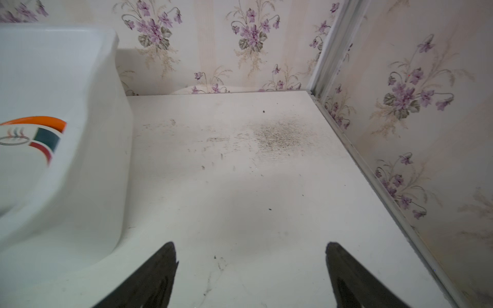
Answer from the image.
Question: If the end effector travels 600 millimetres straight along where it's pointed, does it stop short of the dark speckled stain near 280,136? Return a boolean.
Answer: False

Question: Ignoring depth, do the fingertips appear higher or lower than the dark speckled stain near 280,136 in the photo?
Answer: Lower.

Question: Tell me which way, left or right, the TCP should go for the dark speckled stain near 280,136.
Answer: Right.

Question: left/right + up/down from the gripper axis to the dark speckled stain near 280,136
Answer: Right 67 millimetres, down 49 millimetres.

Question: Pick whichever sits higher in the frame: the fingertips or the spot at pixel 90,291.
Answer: The fingertips.

